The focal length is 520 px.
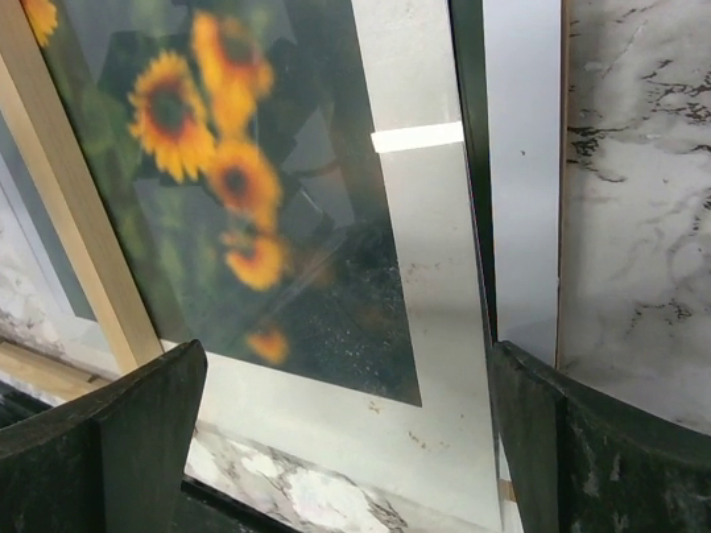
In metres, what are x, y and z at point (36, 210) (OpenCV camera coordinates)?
(-0.169, -0.030, 0.275)

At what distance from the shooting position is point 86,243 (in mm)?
234

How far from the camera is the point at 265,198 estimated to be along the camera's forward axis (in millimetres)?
178

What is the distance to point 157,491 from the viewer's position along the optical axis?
114 mm

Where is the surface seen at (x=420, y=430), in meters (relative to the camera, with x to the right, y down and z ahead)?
(0.023, 0.059, 0.184)

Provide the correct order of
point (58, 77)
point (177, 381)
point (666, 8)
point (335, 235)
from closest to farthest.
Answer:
1. point (666, 8)
2. point (177, 381)
3. point (335, 235)
4. point (58, 77)

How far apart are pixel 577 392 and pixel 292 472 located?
0.591 ft

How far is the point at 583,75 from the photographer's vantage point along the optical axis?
12.0 centimetres

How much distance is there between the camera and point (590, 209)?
12.8 centimetres

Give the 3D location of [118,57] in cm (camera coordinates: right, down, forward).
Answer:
(-8.6, -7.6, 19.1)

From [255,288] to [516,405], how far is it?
11.4 centimetres

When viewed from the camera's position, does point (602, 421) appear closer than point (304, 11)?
Yes

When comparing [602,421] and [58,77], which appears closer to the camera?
[602,421]

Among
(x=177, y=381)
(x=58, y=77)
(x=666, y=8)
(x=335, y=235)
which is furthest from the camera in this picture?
(x=58, y=77)

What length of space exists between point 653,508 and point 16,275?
1.321ft

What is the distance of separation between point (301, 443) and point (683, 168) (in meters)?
0.184

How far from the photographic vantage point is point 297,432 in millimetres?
229

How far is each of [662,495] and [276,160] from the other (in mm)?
139

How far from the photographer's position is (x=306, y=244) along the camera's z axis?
17.6cm

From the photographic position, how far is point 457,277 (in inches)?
5.84

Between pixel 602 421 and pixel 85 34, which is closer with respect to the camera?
pixel 602 421

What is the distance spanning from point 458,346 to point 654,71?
0.088 metres

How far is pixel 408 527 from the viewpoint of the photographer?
21.0cm
